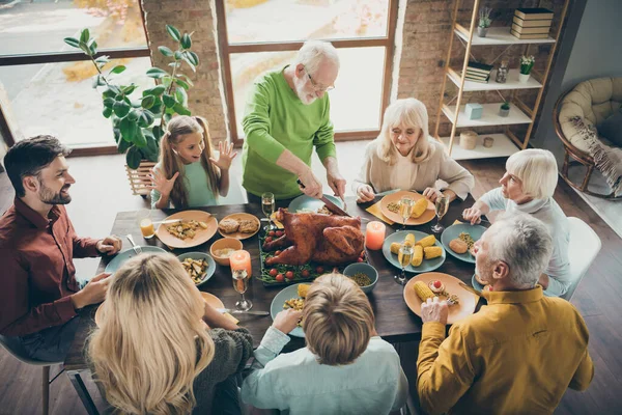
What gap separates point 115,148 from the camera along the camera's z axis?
5.02m

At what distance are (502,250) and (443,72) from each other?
345cm

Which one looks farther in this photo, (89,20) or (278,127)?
(89,20)

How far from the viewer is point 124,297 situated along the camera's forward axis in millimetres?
1430

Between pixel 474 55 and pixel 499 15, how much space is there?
410 mm

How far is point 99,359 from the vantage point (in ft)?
4.89

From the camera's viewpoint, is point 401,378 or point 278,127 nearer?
point 401,378

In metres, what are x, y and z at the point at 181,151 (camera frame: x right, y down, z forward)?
(-0.76, -0.32, 2.72)

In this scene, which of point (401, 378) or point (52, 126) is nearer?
point (401, 378)

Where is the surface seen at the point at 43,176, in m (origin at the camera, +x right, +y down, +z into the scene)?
(-1.23, -0.14, 2.13)

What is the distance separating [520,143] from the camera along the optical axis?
4730mm

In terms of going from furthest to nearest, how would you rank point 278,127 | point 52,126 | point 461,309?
1. point 52,126
2. point 278,127
3. point 461,309

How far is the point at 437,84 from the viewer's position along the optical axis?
4754mm

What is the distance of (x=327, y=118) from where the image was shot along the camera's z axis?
291 cm

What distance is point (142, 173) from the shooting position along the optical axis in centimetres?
411

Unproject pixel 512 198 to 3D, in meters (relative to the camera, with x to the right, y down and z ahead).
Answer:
(1.04, -0.05, 2.39)

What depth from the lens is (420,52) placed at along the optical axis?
4.55 meters

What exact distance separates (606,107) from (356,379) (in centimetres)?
430

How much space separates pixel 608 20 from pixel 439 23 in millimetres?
1530

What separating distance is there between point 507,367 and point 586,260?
0.98 metres

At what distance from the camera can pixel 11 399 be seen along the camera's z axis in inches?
104

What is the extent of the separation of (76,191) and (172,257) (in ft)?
11.1

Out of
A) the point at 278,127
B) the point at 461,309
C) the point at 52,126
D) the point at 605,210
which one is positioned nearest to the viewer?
the point at 461,309
